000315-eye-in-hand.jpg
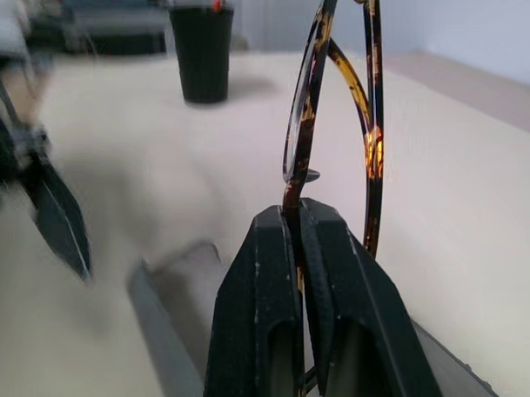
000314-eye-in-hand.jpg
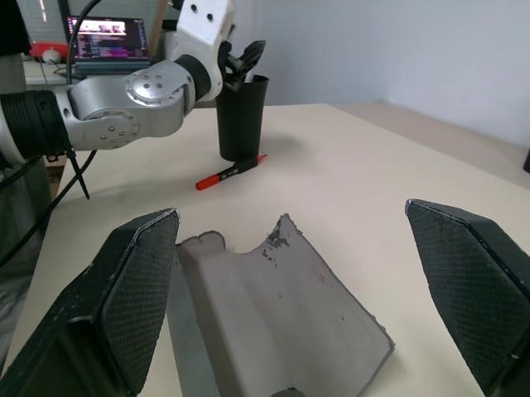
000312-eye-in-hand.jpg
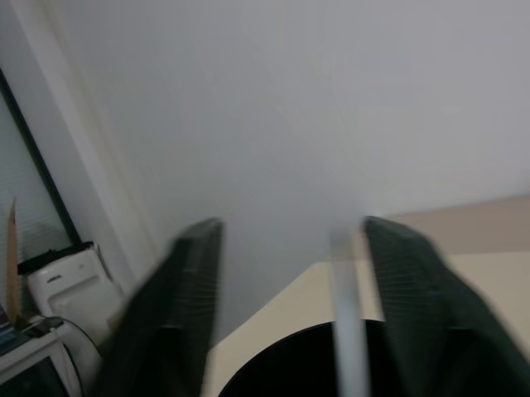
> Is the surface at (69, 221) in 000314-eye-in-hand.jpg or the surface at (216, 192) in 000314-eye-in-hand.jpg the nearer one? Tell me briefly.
Looks like the surface at (69, 221) in 000314-eye-in-hand.jpg.
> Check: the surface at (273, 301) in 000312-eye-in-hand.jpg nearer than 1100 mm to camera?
yes
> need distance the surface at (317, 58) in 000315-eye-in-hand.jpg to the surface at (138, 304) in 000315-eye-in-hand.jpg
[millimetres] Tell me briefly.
150 mm
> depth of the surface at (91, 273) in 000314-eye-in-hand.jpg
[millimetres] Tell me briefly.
About 64 mm.
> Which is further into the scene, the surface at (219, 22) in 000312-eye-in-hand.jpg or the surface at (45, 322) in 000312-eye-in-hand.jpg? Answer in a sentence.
The surface at (45, 322) in 000312-eye-in-hand.jpg is farther.
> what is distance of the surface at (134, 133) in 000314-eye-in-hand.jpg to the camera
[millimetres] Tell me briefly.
Depth: 317 mm.
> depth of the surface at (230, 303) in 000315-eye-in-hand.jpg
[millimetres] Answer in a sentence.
Its depth is about 64 mm.
